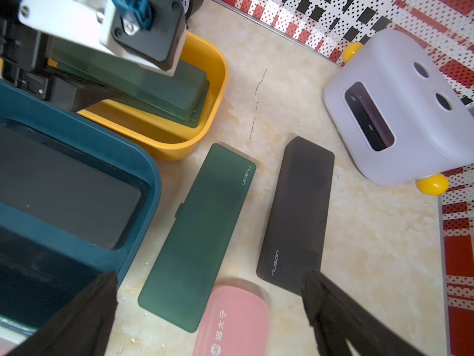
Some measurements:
Q: Would a move to the left bring the gripper in line with the loose green case at (198, 234)? True or false?
A: True.
Q: If we only count the gripper's forward direction, how far is the loose green case at (198, 234) from the fingertips?
A: Roughly 119 millimetres.
